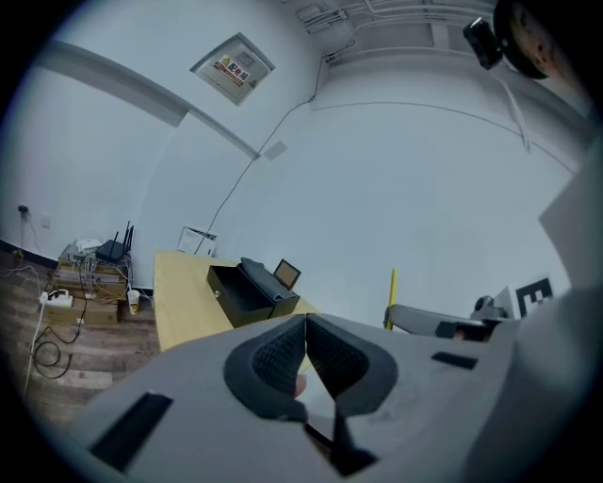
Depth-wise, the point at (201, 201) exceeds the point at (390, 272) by 40.9 centimeters.
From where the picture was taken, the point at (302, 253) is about 76.7 centimeters away.
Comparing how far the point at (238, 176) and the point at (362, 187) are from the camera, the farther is the point at (238, 176).
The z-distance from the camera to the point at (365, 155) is 71.1 centimeters.
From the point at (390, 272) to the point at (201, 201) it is 129.5 centimeters.
